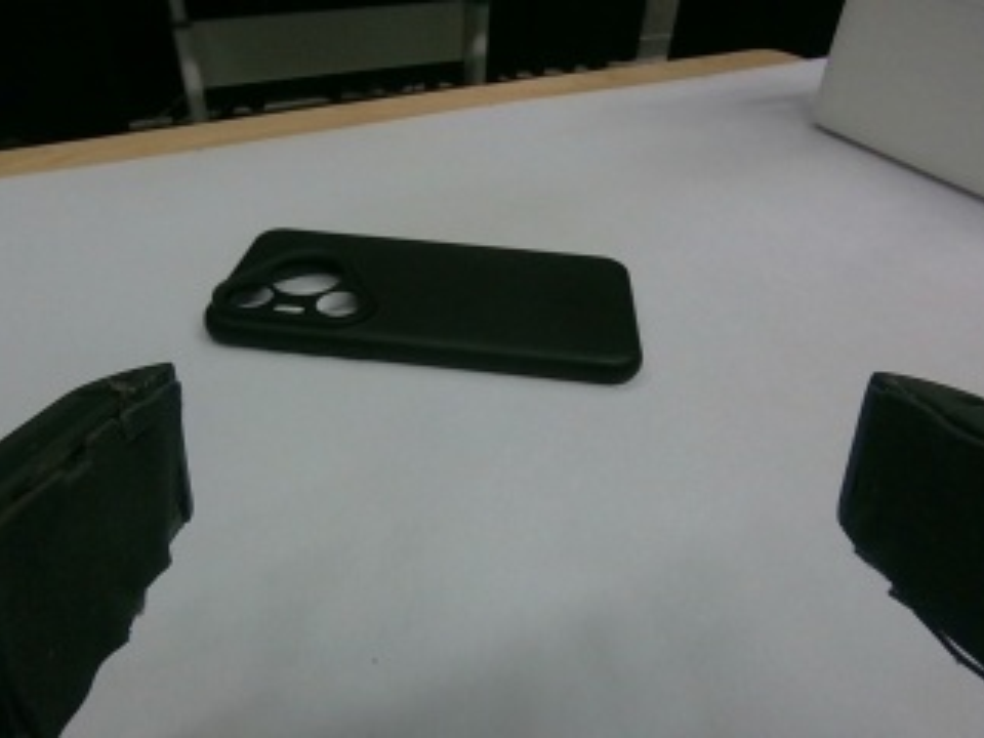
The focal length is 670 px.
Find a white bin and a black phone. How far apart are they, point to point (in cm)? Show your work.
White bin: at (970, 106), depth ≈ 36.4 cm
Black phone: at (432, 305), depth ≈ 25.9 cm
Gap in the image plane ≈ 31.6 cm
Depth gap = 36.4 - 25.9 = 10.5 cm
Straight-line distance = √(gap in the image plane² + depth gap²) = √(31.6² + 10.5²) = 33.3 cm
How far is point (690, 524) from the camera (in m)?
0.20
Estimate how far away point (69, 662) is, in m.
0.07
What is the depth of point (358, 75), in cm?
181.0
